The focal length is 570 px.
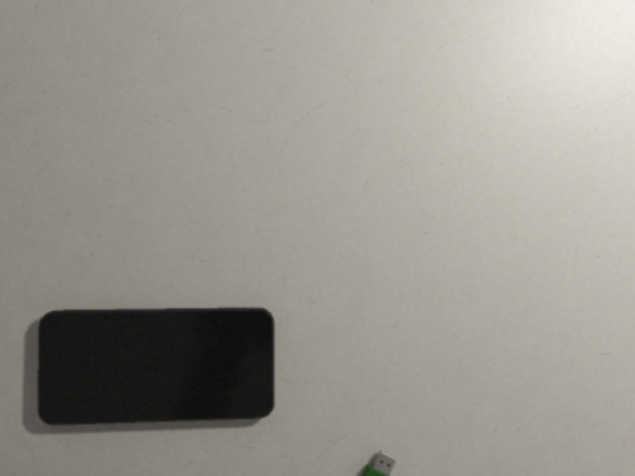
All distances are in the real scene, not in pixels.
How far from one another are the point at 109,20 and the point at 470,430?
0.374 metres

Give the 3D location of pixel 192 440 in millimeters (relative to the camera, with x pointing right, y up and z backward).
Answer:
(-83, -134, -372)

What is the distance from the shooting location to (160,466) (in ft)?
1.211

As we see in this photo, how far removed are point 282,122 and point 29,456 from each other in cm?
27.5

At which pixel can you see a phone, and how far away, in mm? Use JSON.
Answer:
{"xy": [155, 365], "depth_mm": 363}

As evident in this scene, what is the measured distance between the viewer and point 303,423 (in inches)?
15.08

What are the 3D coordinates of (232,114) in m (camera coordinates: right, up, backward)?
(-0.058, 0.085, -0.385)

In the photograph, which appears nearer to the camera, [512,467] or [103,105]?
[103,105]

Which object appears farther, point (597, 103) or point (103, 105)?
point (597, 103)

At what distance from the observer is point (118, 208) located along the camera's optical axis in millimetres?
372

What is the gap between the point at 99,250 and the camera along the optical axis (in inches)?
14.53

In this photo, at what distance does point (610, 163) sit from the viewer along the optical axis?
422mm

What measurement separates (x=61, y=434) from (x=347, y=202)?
24.2cm

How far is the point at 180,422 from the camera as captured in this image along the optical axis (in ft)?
1.220

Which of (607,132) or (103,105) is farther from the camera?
(607,132)

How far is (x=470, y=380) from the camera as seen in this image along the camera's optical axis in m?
0.400

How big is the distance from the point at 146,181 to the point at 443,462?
0.280 m

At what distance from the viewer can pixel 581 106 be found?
42.0 cm
